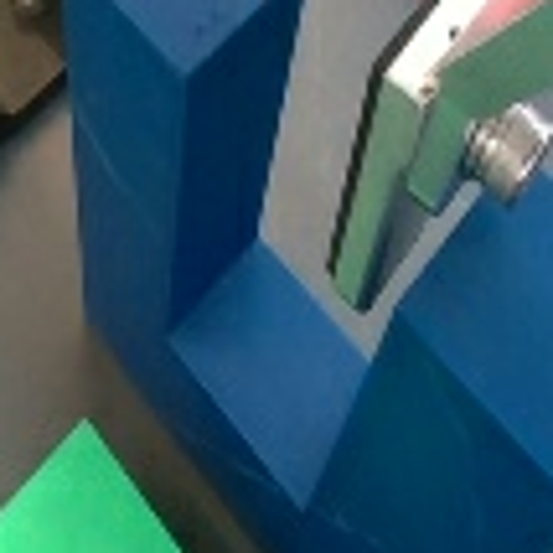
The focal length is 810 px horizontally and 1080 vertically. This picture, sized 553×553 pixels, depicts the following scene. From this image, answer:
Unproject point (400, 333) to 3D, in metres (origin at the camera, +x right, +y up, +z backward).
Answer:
(0.016, -0.006, -0.114)

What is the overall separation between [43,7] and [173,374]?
0.365 feet

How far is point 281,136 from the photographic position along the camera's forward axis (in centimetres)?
24.6

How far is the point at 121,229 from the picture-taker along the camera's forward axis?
0.166 m

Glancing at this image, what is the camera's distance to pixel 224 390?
6.86 inches

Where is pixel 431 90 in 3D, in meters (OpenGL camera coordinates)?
(0.020, 0.019, -0.113)

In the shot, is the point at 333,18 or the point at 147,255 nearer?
the point at 147,255

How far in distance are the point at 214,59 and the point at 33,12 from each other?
0.450ft

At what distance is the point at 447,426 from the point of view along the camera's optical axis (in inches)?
4.60

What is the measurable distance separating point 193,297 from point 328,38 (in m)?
0.112

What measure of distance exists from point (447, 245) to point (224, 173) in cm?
5.0

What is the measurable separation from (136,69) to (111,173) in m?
0.030

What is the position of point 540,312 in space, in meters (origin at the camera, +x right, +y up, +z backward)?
(0.035, -0.003, -0.115)

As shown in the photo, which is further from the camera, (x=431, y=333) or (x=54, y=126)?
(x=54, y=126)

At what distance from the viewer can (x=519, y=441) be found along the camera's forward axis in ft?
0.352

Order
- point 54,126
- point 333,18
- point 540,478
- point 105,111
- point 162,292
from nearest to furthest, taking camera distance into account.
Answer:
1. point 540,478
2. point 105,111
3. point 162,292
4. point 54,126
5. point 333,18

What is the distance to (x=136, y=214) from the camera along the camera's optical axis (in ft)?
0.516

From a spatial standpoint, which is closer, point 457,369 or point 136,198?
point 457,369

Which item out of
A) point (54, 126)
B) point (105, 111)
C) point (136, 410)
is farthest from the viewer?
point (54, 126)

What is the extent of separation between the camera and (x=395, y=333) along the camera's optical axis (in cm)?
11.5

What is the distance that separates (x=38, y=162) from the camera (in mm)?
229

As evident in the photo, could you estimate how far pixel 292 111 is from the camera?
0.250m

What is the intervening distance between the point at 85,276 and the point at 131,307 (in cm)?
2.0
